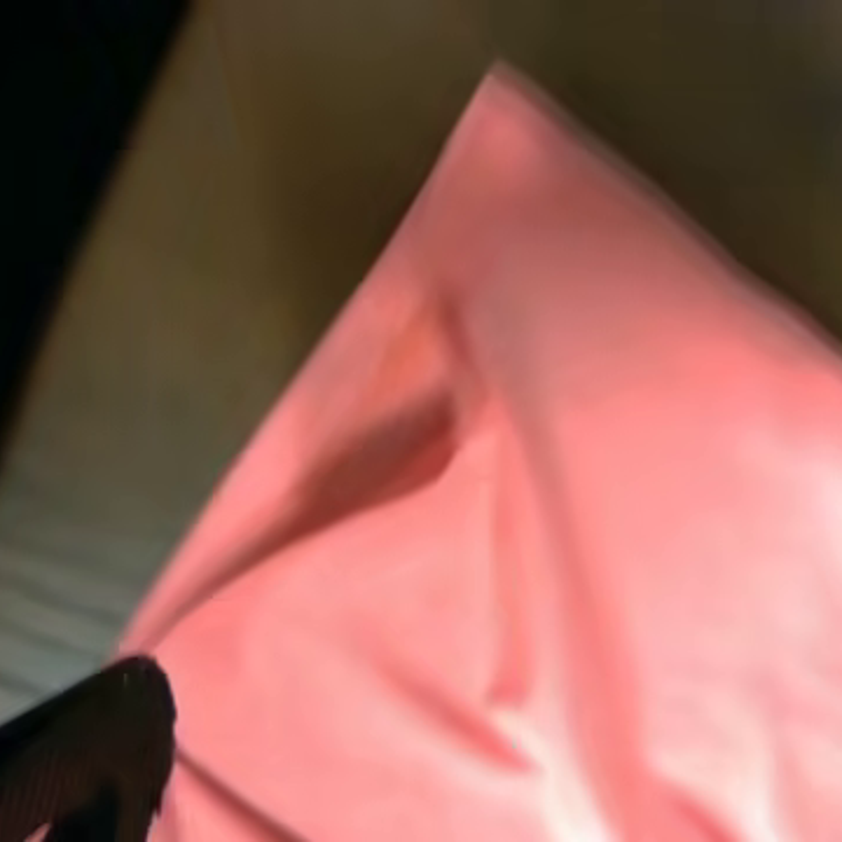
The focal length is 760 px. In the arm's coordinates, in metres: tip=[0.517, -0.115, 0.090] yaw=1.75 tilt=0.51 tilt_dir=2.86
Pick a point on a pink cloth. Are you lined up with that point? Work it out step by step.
Pink cloth: pixel (583, 550)
Spot straight below the gripper: (421, 555)
Offset right in the image ≈ 0.042 m
Offset up in the image ≈ 0.001 m
Image right, in the arm's axes = (cos(yaw), sin(yaw)) = (cos(1.75), sin(1.75)) = (-0.178, 0.984)
Image up, in the arm's axes = (-sin(yaw), cos(yaw)) = (-0.984, -0.178)
Move = offset right × image right + offset up × image up = 0.042 × (-0.178, 0.984) + 0.001 × (-0.984, -0.178) = (-0.008, 0.041) m
New position = tip + move = (0.517, -0.115) + (-0.008, 0.041) = (0.509, -0.074) m
Distance to move = √((-0.008)² + 0.041²) = 0.042 m
Lined up (within 0.02 m)? 0.042 ≥ 0.02, so no
